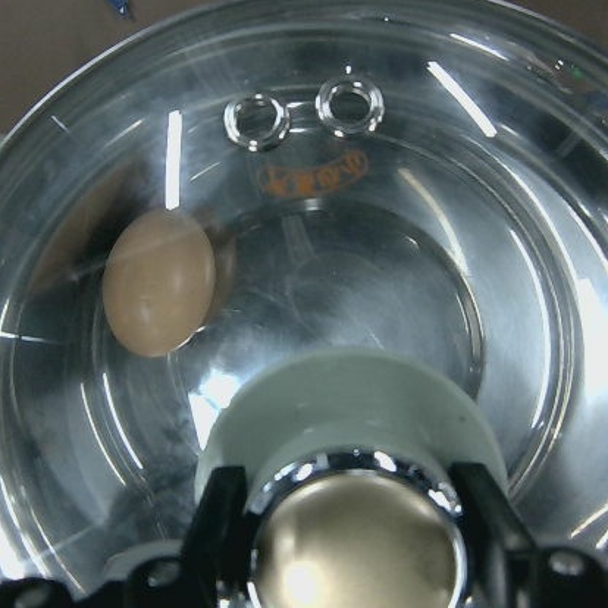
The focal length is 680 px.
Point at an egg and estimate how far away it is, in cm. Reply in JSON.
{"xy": [160, 273], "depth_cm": 22.3}
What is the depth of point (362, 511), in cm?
12.9
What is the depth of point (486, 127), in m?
0.20
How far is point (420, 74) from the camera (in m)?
0.19
